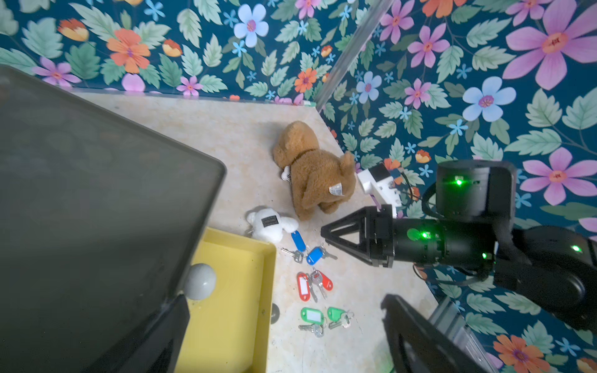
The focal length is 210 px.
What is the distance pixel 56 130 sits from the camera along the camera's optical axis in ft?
0.54

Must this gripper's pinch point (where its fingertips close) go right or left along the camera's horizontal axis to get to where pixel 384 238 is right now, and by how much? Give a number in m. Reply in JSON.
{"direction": "right", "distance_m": 0.124}

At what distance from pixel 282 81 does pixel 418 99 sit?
407mm

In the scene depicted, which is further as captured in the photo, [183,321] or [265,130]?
[265,130]

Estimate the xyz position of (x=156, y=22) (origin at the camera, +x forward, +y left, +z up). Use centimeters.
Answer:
(41.7, 26.6, 31.2)

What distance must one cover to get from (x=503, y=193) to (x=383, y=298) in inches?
14.45

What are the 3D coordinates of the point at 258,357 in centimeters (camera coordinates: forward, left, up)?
(30.3, 4.3, -23.2)

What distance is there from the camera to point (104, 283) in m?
0.13

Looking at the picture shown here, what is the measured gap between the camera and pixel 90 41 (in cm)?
39.4

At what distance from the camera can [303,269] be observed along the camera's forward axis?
436 millimetres

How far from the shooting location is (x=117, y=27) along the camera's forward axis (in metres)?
0.40

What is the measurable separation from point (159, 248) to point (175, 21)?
1.566 feet

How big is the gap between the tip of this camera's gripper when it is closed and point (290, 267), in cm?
34.6

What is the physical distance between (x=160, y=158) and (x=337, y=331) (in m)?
0.42

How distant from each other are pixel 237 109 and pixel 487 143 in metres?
0.64

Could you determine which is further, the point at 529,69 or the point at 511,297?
the point at 511,297

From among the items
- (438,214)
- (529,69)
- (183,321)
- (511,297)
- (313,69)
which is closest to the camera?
(183,321)

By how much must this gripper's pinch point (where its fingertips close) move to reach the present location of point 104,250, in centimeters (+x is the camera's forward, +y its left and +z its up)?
(4.8, 12.8, 1.0)

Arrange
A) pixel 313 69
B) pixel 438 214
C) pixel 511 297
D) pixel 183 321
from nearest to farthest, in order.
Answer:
pixel 183 321
pixel 438 214
pixel 511 297
pixel 313 69

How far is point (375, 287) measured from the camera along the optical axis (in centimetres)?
49.6

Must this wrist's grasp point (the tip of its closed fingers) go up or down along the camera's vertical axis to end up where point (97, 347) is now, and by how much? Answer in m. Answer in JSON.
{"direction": "down", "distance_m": 0.036}

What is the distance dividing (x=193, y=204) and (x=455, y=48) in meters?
0.66

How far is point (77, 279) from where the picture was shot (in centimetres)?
13.0

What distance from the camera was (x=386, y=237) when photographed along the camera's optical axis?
0.27m

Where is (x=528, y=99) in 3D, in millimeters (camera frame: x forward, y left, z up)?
(425, -491, 169)

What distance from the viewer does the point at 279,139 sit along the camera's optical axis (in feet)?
1.75

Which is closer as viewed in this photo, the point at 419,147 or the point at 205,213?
the point at 205,213
